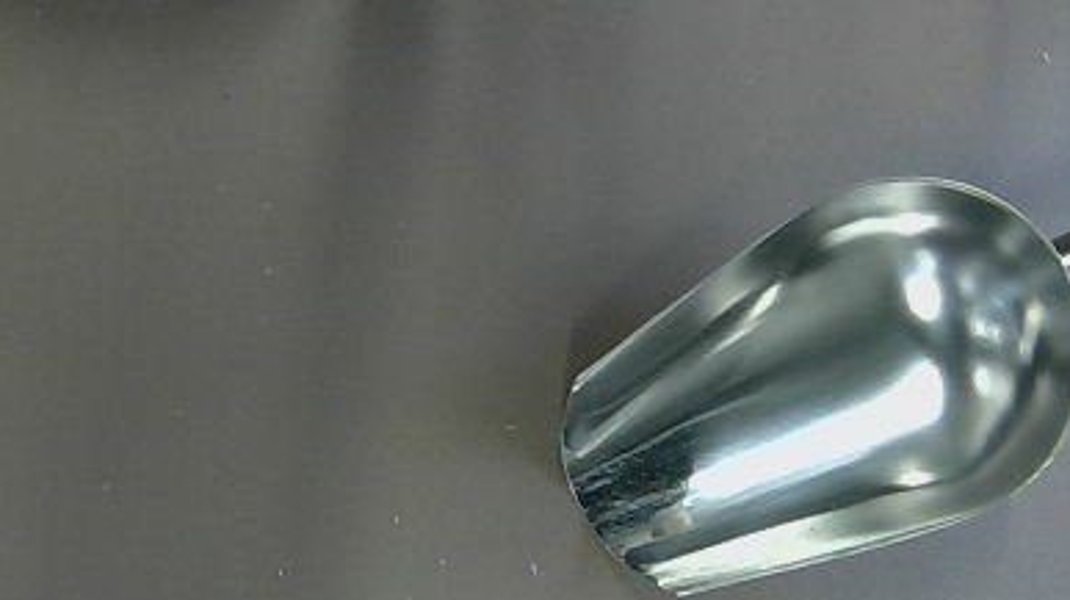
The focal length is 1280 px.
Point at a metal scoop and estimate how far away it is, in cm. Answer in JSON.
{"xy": [844, 385], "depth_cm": 36.5}
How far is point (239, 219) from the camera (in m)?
0.38
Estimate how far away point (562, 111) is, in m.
0.39
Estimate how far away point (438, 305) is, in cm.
38.4
